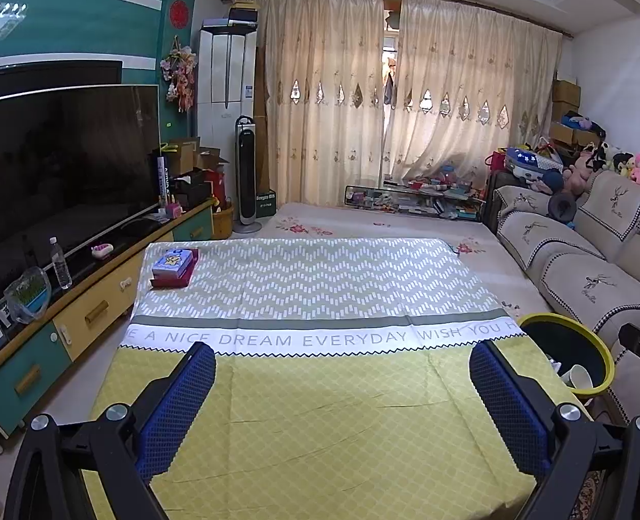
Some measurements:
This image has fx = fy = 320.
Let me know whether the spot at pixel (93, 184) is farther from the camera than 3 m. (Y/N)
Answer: N
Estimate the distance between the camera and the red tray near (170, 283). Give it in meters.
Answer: 0.50 m
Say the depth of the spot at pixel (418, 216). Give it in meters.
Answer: 2.60 m
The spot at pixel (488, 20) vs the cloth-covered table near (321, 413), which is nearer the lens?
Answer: The cloth-covered table near (321, 413)
